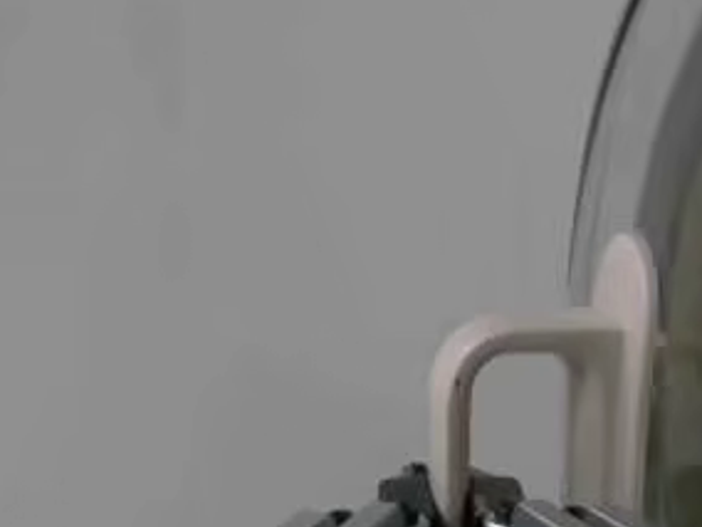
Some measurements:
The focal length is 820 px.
If I'm looking through this camera, how far away is pixel [292, 77]?
a: 223.9cm
b: 84.9cm
c: 137.9cm
d: 52.3cm
d
Looking at this photo, what's the depth of pixel [50, 317]?
a: 465.1cm
b: 228.4cm
c: 112.2cm
d: 55.1cm
d
Work out how far pixel [446, 107] is from the camera's viewpoint.
a: 24.9cm
b: 51.8cm
c: 12.0cm
b
Distance of pixel [179, 332] from the lens?
a: 25.3cm
b: 53.9cm
c: 114.4cm
b
Can you tell how far pixel [70, 246] is from the camera?
a: 54.7cm
b: 95.4cm
a
does pixel [211, 468] sit further than 100cm away from the lens
a: Yes
b: No
b
